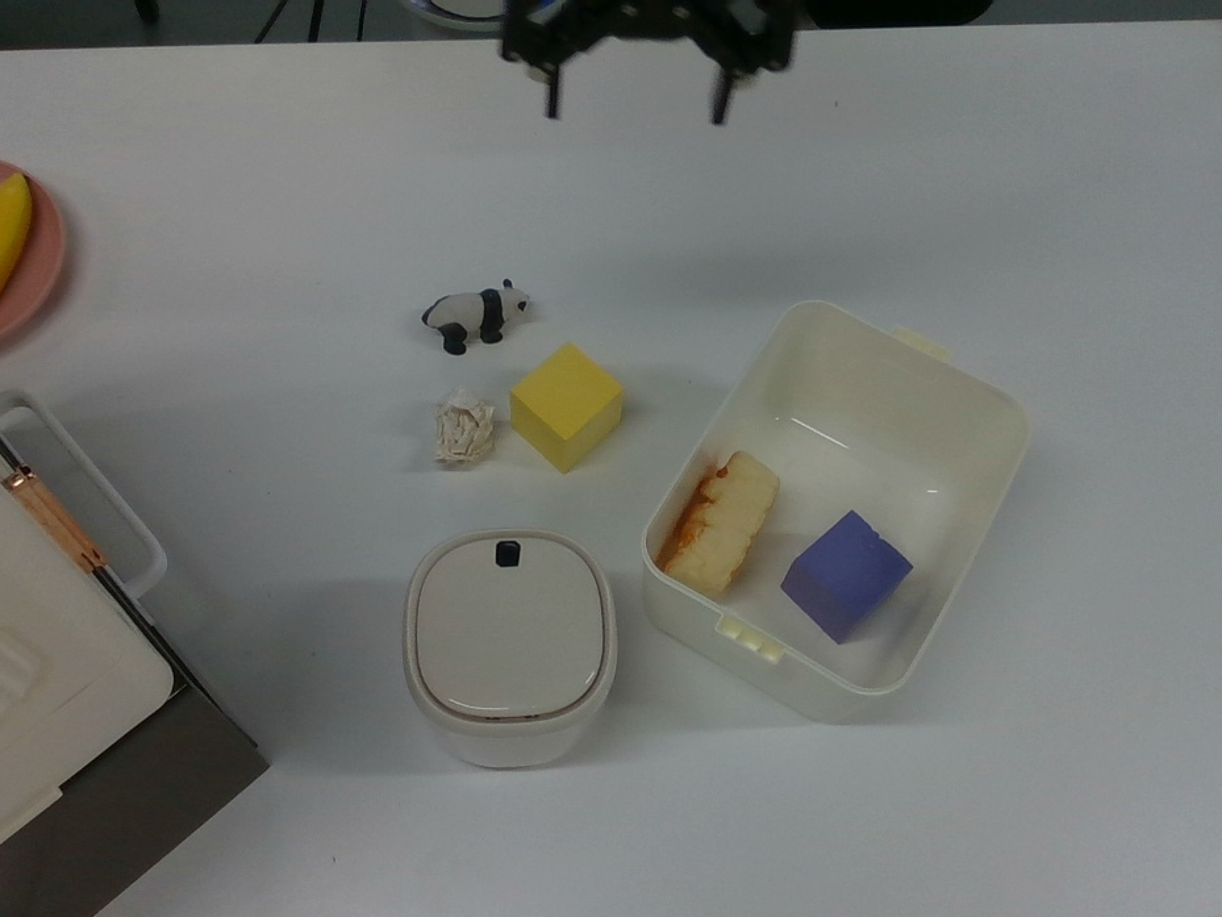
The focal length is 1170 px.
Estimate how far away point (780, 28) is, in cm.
58.8
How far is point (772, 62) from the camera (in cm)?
60.9
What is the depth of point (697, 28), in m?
0.582
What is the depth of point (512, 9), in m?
0.580
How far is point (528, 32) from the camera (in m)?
0.593
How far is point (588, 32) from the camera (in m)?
0.586
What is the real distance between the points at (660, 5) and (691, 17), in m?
0.017
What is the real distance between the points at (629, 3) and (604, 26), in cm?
2.0
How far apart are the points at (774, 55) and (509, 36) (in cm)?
13.6
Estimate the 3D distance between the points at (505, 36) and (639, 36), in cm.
6.8
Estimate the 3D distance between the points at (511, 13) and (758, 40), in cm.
13.1
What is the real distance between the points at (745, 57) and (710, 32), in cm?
3.4
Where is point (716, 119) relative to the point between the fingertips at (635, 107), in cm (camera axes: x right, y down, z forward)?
4.4, 0.8, -0.6
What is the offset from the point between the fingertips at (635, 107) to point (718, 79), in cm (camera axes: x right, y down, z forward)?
4.4, -0.8, -2.1
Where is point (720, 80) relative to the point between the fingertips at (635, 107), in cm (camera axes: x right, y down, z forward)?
4.5, -0.8, -2.1
